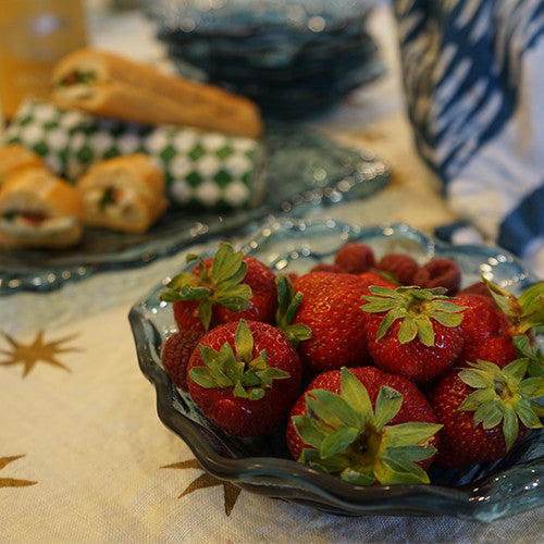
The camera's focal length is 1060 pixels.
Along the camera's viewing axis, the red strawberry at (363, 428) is 30 cm out.
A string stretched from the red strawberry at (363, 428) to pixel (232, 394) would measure 4 cm.
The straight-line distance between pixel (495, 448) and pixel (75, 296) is 20 cm.
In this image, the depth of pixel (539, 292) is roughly 34 cm.
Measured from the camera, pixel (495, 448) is 32 cm away.
